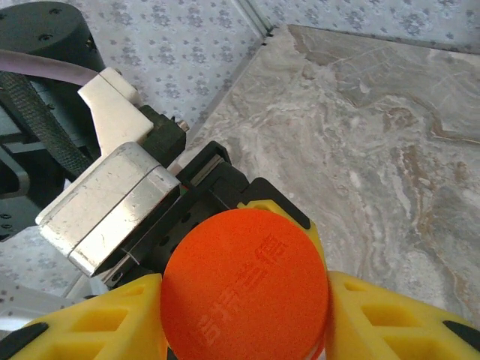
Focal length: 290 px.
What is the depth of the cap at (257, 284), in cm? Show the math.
Real size: about 4.7 cm
Endpoints: (161, 284), (327, 284)
Apparent size = 327 - 161 = 166 px
Distance from the camera = focal length * real size / apparent size = 290 * 4.7 / 166 = 8.2 cm
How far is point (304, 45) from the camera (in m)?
0.675
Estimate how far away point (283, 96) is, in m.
0.648
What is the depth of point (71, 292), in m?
0.845
